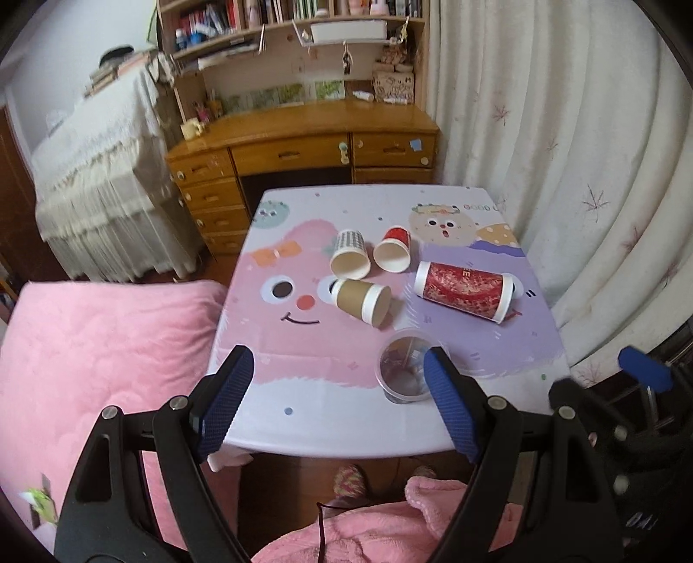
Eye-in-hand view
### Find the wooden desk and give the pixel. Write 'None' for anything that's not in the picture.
(x=303, y=143)

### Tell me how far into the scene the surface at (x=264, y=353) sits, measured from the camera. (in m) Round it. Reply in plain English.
The depth of the surface at (x=264, y=353) is 0.45 m.

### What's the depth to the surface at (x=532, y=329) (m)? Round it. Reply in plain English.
Along the camera's viewing axis, the surface at (x=532, y=329) is 0.44 m out.

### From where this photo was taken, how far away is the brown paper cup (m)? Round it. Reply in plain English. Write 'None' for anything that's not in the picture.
The distance between the lens and the brown paper cup is 0.44 m.

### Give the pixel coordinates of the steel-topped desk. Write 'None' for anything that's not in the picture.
None

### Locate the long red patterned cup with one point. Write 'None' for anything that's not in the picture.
(x=464, y=291)

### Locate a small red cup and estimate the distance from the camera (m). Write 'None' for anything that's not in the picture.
(x=393, y=250), 0.53 m

